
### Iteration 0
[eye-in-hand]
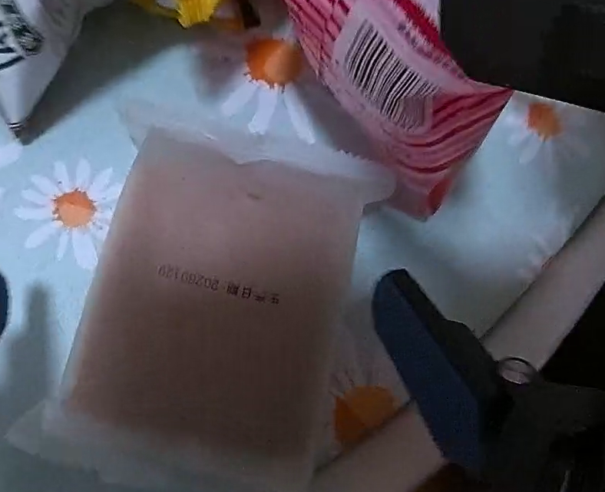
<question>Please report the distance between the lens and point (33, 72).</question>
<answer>Around 12.6 centimeters.</answer>
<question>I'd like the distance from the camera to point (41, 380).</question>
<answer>Around 13.1 centimeters.</answer>
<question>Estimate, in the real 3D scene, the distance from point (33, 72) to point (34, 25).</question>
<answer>Around 1.7 centimeters.</answer>

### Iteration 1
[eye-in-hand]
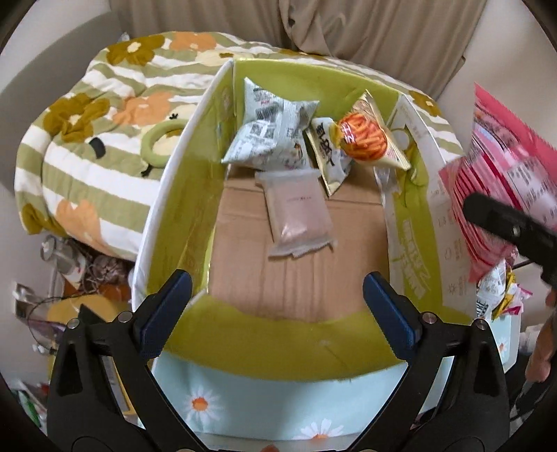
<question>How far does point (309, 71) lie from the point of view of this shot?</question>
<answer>Around 24.6 centimeters.</answer>
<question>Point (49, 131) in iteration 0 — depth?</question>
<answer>Around 15.2 centimeters.</answer>
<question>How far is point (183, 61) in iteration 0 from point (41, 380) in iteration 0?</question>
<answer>Around 13.3 centimeters.</answer>
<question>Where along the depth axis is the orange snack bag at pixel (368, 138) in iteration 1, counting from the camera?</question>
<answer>Around 23.6 centimeters.</answer>
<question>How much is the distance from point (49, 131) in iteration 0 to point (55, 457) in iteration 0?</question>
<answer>Around 11.6 centimeters.</answer>
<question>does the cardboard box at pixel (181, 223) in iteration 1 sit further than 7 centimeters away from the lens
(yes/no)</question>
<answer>Yes.</answer>
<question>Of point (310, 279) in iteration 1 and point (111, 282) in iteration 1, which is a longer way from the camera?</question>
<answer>Point (111, 282) in iteration 1.</answer>
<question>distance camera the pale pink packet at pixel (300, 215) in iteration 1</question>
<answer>Around 23.8 centimeters.</answer>
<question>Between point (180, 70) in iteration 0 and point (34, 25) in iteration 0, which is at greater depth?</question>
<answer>Point (180, 70) in iteration 0.</answer>
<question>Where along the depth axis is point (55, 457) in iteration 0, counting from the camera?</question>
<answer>Around 12.4 centimeters.</answer>
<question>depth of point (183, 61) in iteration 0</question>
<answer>Around 17.5 centimeters.</answer>
